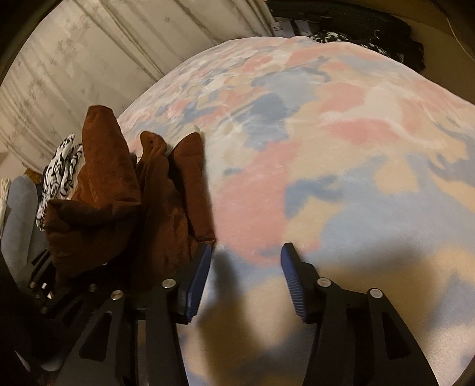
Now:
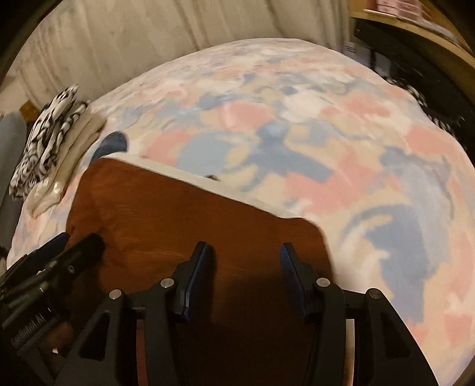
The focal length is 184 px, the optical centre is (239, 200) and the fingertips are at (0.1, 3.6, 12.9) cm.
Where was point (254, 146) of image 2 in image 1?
[181, 118]
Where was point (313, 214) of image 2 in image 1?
[202, 129]
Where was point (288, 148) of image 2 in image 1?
[197, 110]
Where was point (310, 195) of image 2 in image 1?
[203, 122]
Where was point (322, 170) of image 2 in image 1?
[212, 108]
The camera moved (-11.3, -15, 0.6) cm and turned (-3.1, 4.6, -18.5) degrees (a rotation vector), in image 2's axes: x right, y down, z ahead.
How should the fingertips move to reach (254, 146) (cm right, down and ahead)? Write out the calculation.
Match in image 1: (181, 118)
Lens distortion: too large to triangulate
Depth by eye ≈ 28.1 cm
Right of the camera ≈ 2.3 cm
Down from the camera ≈ -8.5 cm
From the fingertips = (right, down, depth) - fingertips = (2.3, -8.5, 28.1) - (0.1, 3.6, 12.9) = (2.2, -12.1, 15.2) cm
Between the fingers? no
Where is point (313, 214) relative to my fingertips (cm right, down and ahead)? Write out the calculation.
Match in image 1: (202, 129)
Lens distortion: too large to triangulate
Depth by eye ≈ 20.0 cm
Right of the camera ≈ 8.4 cm
Down from the camera ≈ 1.6 cm
From the fingertips = (right, down, depth) - fingertips = (8.4, 1.6, 20.0) - (0.1, 3.6, 12.9) = (8.3, -2.0, 7.1) cm
Between the fingers? no
